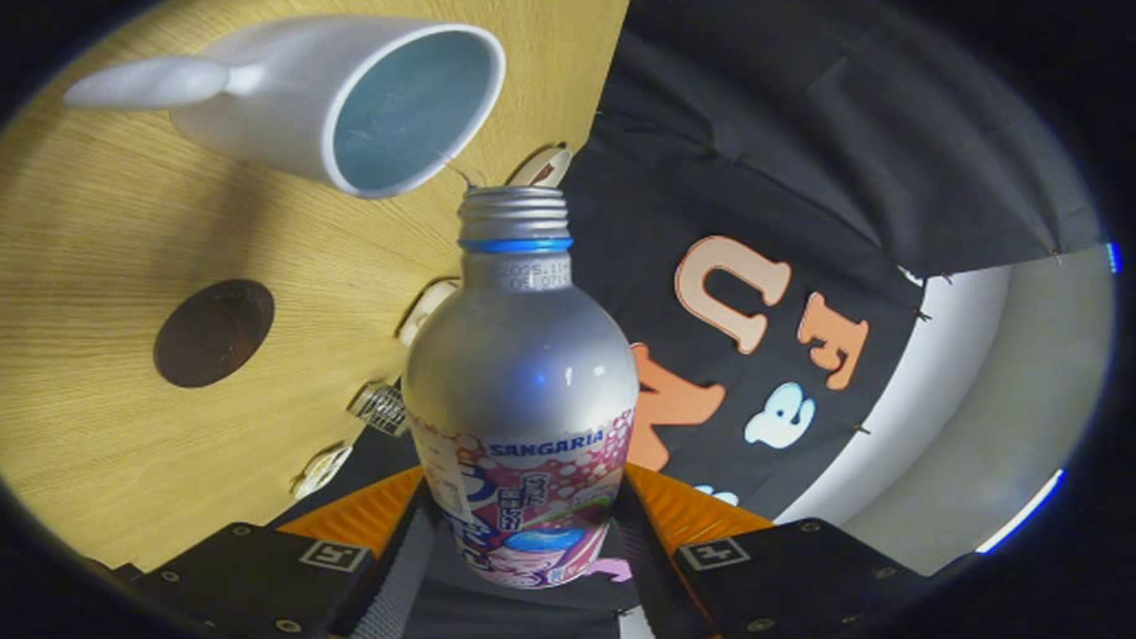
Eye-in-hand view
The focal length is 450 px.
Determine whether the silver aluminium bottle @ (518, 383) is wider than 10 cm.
No.
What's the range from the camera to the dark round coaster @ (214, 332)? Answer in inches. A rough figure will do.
10 in.
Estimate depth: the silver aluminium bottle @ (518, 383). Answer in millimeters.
86 mm.
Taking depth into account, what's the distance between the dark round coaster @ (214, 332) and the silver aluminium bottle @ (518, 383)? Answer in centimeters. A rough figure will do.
27 cm.
